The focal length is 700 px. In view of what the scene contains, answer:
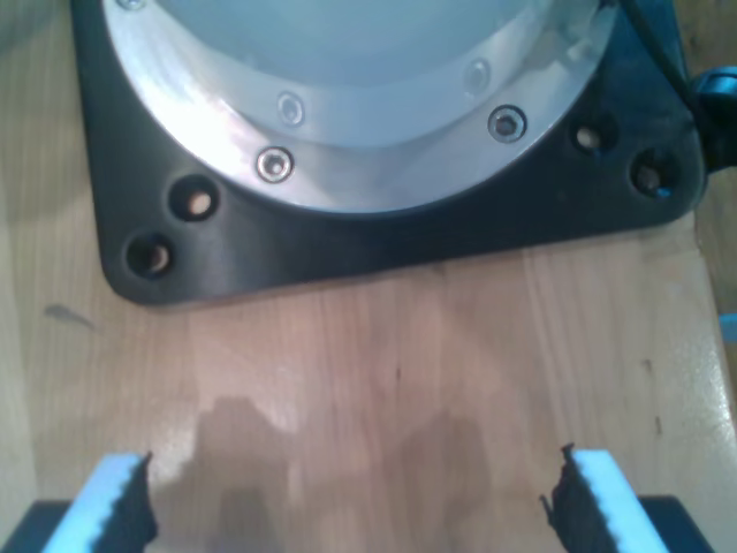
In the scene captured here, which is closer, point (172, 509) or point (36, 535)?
point (36, 535)

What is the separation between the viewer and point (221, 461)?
0.17 meters

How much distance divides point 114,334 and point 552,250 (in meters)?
0.11

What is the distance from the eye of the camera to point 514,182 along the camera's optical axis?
15.6 centimetres

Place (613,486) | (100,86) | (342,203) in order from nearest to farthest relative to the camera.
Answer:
(613,486) → (342,203) → (100,86)

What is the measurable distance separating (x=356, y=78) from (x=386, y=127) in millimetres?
20

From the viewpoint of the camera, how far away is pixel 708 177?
16.8cm

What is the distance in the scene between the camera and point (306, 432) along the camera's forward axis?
0.17 m

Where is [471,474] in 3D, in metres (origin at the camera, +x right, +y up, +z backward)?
(0.024, -0.046, -0.169)

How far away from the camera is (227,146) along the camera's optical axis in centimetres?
15.8

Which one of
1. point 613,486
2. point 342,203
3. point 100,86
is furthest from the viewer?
point 100,86

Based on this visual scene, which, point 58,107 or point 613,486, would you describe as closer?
point 613,486

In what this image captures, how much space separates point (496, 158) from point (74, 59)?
112 millimetres

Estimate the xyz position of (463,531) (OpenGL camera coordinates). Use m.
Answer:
(0.022, -0.059, -0.168)

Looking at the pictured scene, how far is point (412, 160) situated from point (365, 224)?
2.2 cm

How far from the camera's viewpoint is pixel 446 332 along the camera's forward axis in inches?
6.76

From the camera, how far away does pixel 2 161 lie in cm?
18.1

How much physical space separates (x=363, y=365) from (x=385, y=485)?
0.095ft

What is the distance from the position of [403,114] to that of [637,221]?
3.12 inches

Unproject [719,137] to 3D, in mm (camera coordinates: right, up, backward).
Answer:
(83, 34, -168)

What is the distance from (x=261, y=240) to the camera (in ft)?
0.56

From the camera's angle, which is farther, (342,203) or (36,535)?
(342,203)

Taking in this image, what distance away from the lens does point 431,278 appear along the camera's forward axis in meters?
0.17
